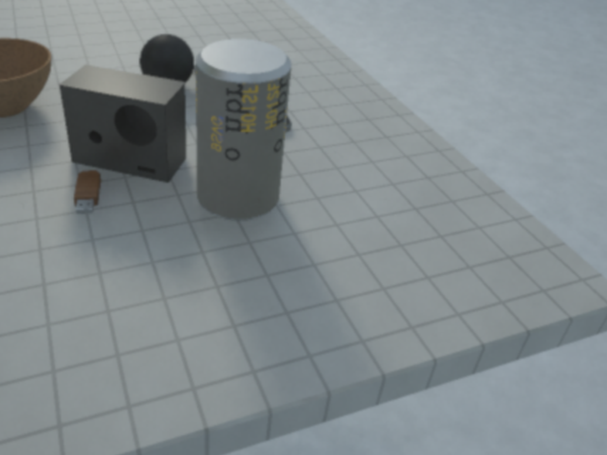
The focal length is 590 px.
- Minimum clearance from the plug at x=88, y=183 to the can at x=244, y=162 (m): 0.076
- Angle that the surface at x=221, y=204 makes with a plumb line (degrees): 0
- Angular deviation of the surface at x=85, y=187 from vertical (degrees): 90
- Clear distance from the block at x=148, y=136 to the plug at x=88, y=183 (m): 0.012
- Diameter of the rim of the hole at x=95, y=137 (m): 0.012
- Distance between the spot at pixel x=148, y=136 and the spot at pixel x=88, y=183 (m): 0.061
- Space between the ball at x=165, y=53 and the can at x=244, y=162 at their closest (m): 0.146
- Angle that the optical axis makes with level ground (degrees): 39
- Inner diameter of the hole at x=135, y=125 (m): 0.036
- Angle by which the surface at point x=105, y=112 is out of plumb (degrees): 0
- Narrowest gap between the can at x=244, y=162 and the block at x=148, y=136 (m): 0.027
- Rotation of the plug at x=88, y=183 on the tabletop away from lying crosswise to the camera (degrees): 78
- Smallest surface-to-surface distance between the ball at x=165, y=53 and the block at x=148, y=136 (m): 0.094
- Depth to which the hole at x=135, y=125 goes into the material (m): 0.019
